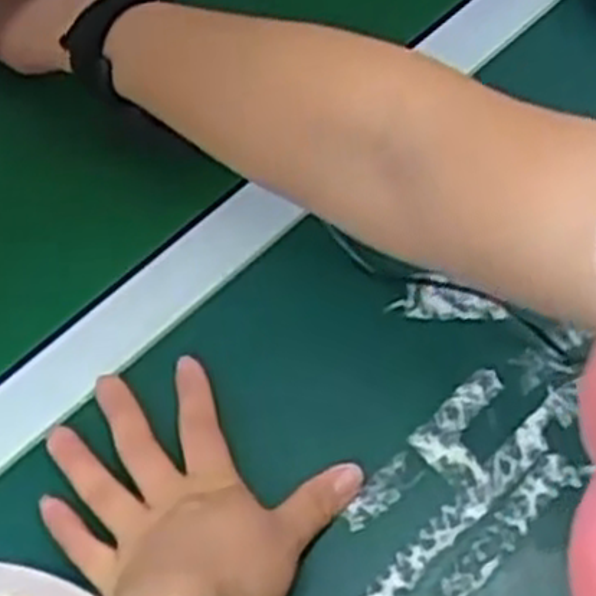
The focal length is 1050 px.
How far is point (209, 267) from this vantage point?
600 millimetres

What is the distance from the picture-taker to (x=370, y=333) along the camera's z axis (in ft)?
1.859

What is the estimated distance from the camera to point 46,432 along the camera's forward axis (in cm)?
57.7

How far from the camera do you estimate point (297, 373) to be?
1.838 feet

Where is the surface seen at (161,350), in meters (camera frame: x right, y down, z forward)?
(-0.074, 0.028, 0.582)

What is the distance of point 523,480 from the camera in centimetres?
52.5

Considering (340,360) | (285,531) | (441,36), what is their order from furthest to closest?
(441,36) → (340,360) → (285,531)

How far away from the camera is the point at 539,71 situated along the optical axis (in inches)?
25.41

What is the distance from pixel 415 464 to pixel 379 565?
0.052 m

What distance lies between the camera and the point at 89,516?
532 mm

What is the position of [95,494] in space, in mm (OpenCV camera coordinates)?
(-100, 97, 539)

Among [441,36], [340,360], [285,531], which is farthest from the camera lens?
[441,36]

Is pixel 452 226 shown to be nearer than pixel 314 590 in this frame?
Yes

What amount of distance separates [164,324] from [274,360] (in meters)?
0.068

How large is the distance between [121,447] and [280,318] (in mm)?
107

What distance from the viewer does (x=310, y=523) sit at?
20.27 inches

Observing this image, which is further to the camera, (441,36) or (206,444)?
(441,36)

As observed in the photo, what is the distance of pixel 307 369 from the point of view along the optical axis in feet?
1.835

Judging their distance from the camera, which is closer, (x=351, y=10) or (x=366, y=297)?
(x=366, y=297)

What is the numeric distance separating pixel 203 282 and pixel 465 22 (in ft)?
0.766

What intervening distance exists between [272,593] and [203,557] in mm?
35

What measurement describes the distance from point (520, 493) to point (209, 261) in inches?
8.41

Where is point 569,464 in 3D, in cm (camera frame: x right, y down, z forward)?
(13.6, 8.3, 52.5)
